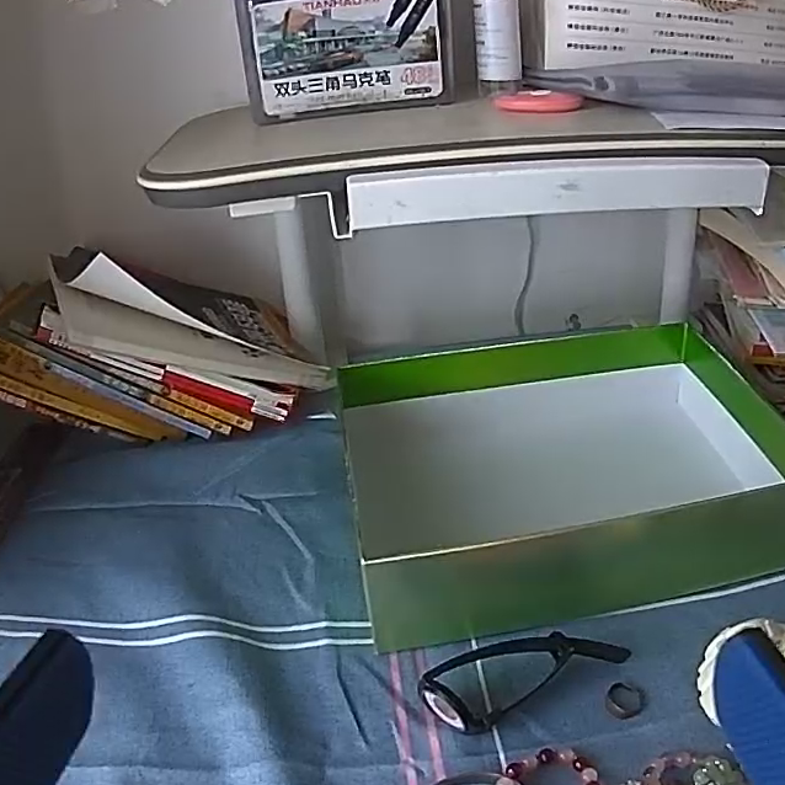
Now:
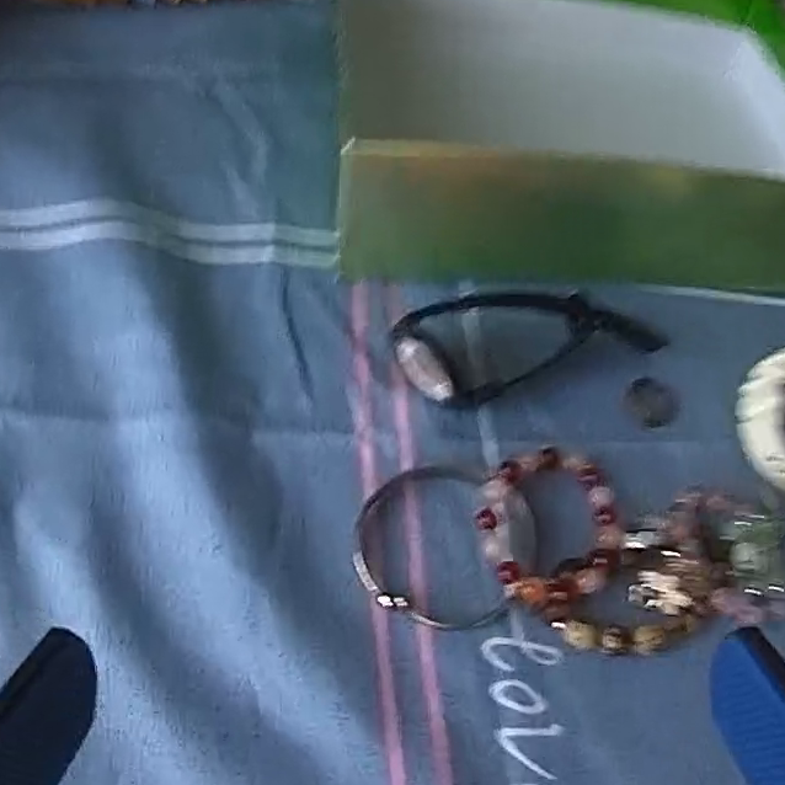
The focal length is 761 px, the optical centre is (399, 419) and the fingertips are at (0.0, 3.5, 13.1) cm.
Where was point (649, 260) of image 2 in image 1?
[615, 590]
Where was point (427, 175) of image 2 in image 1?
[428, 571]
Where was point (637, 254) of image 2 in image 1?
[606, 588]
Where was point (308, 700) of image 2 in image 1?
out of view
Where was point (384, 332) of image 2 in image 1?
[415, 687]
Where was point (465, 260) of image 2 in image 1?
[470, 622]
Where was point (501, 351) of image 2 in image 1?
[501, 687]
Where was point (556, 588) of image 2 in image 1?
out of view
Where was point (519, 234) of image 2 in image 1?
[509, 596]
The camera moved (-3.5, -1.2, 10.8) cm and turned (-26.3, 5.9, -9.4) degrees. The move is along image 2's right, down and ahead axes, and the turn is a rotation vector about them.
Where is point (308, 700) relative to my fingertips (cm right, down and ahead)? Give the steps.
Same point in image 1: out of view, so can't triangulate
Estimated depth ≈ 22.5 cm
Right of the camera ≈ -2.8 cm
Down from the camera ≈ 8.8 cm
From the fingertips = (right, down, depth) − fingertips = (-2.8, 8.8, 22.5) − (0.0, 3.5, 13.1) = (-2.8, 5.3, 9.4) cm
Between the fingers? no
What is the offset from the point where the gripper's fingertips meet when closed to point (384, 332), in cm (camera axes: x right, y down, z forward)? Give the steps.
Same point in image 1: (415, 687)
Lens distortion: small
With the camera's turn undone = (415, 687) rotated by (26.3, -5.9, 9.4) degrees = (323, 321)
Parallax in x = 323 − 384 = -61 px
Pixels from centre = 323 − 399 = -76 px
Depth = (focal length × move right − pixels from centre × move ahead) ÷ parallax = (761 × (-3.5) − (-76) × 10.8) ÷ (-61) = (-2663.5 − (-820.8)) ÷ (-61) = -1842.7 ÷ (-61) = 30.2 cm
Right of the camera = (x − centre x) × depth ÷ focal length = (384 − 399) × 30.2 ÷ 761 = -0.6 cm
Down from the camera = (y − centre y) × depth ÷ focal length = (332 − 419) × 30.2 ÷ 761 = -3.5 cm
From the fingertips = (right, down, depth) − fingertips = (-0.6, -3.5, 30.2) − (0.0, 3.5, 13.1) = (-0.6, -7.0, 17.1) cm
Between the fingers? no
